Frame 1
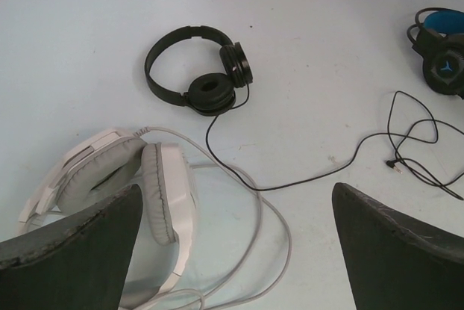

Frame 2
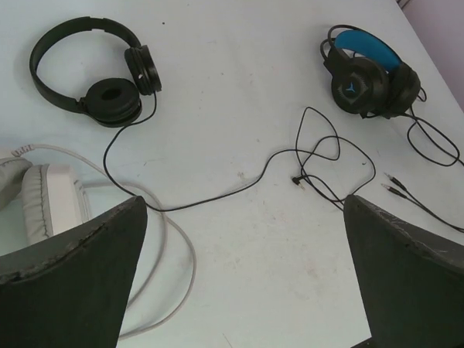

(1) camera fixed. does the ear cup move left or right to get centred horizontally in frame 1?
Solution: right
